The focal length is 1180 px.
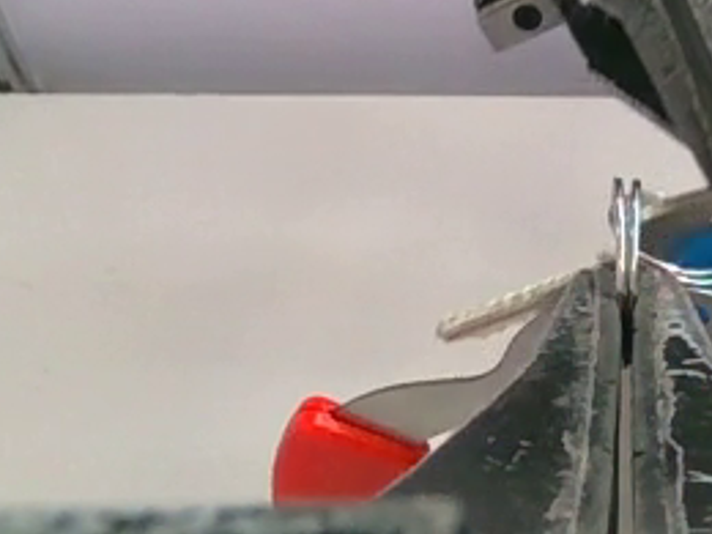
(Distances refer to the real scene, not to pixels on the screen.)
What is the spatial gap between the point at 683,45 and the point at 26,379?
71.0cm

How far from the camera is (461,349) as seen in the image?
743 mm

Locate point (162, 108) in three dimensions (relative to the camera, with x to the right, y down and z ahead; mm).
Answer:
(-152, -133, 1029)

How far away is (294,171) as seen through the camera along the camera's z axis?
0.922 meters

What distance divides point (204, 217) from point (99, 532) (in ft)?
2.865

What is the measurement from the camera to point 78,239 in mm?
916

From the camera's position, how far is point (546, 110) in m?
0.906

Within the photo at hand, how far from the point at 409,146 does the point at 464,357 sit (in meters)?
0.231

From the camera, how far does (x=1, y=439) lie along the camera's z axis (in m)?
0.783

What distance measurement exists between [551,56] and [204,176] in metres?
0.292

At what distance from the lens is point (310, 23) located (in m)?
1.019

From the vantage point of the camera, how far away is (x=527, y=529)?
2.90 inches

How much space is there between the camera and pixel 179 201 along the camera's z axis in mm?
922

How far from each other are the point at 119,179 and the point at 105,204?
0.029m

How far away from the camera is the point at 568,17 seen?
219mm

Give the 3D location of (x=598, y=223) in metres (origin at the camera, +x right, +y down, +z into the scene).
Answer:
(0.166, -0.029, 0.796)

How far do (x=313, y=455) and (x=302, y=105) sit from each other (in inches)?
32.38

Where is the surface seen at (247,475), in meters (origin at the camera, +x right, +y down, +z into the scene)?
(-0.056, 0.116, 0.713)
